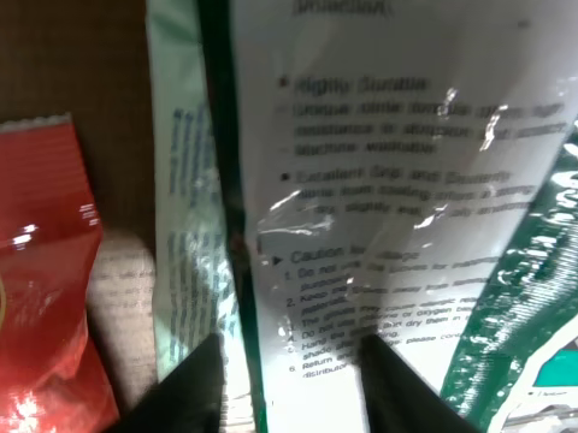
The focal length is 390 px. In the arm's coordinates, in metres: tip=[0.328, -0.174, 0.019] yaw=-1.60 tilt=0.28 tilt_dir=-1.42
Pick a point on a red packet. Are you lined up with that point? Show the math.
Red packet: at (4, 373)
Spot straight below the gripper: (285, 355)
Gap right in the image ≈ -0.059 m
Gap up in the image ≈ 0.007 m, ignoring height (the point only appears below the landing spot because of the viewpoint)
Image right, in the arm's axes = (cos(yaw), sin(yaw)) = (cos(-1.60), sin(-1.60)) = (-0.029, -1.000)
Image up, in the arm's axes = (-sin(yaw), cos(yaw)) = (1.000, -0.029)
Move = gap right * image right + gap up * image up = -0.059 * (-0.029, -1.000) + 0.007 * (1.000, -0.029) = (0.009, 0.059) m
Target = tip + move = (0.328, -0.174) + (0.009, 0.059) = (0.337, -0.115) m
Distance to move = sqrt(0.009^2 + 0.059^2) = 0.060 m
Lined up (within 0.02 m)? 0.060 >= 0.02, so no
